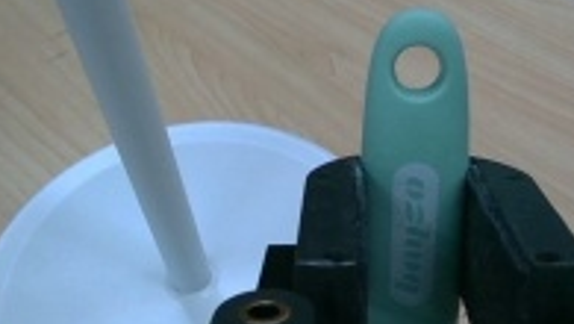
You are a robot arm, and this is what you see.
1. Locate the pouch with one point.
I'd need a view that shows the pouch, and this one doesn't.
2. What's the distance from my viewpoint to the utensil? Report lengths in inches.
4.1in.
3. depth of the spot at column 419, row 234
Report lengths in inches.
4.0in.
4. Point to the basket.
I can't spot any basket.
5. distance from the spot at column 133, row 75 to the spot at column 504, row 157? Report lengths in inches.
9.3in.
